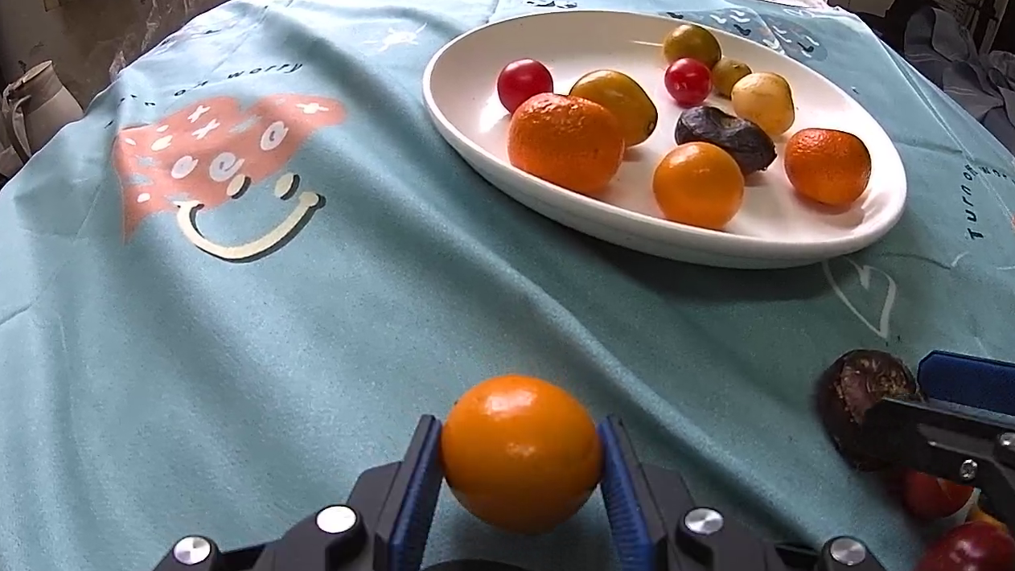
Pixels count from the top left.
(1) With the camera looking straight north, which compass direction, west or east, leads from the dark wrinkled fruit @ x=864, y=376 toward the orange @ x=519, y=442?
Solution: west
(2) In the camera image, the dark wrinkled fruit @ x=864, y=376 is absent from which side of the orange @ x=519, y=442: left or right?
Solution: left
